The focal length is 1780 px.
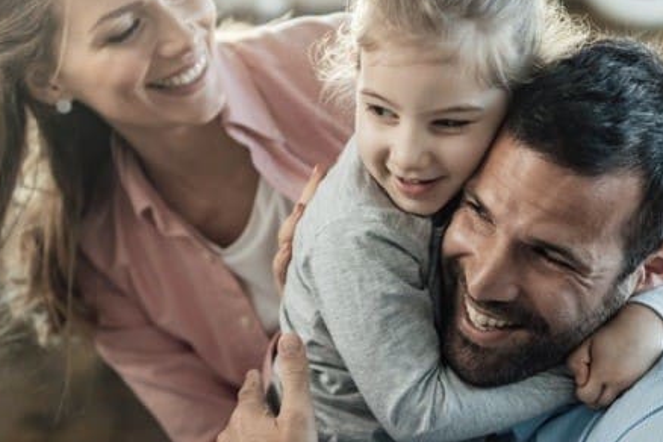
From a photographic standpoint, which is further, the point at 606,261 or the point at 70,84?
the point at 70,84

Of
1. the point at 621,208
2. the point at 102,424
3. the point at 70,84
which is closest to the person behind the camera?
the point at 621,208

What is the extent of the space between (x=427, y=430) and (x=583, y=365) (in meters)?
0.17

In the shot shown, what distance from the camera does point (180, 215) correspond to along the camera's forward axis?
2.33 metres

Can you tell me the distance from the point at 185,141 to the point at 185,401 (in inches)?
15.0

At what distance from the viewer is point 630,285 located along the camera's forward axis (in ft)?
5.72

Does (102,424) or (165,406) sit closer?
(165,406)

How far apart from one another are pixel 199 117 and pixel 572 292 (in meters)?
0.64

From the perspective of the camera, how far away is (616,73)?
1.68 m

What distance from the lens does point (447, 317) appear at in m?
1.85

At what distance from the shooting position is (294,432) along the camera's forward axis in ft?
5.93

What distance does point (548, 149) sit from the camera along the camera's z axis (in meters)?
1.66

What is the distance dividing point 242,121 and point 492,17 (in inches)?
20.6

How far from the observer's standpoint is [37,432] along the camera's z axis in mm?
3954

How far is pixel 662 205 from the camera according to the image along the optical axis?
171cm

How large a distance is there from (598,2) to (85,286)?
5.59 ft

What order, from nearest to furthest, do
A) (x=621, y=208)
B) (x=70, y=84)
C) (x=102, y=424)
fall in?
1. (x=621, y=208)
2. (x=70, y=84)
3. (x=102, y=424)

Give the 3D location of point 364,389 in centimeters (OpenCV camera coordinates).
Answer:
(3, 17, 181)

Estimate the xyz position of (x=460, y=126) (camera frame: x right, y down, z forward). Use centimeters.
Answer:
(13, -10, 180)

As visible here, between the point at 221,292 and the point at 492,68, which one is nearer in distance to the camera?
the point at 492,68

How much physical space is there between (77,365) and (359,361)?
7.18 ft

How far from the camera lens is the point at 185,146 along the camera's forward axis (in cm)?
227

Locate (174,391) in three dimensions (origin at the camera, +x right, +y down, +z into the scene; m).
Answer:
(-0.21, 0.23, 2.43)
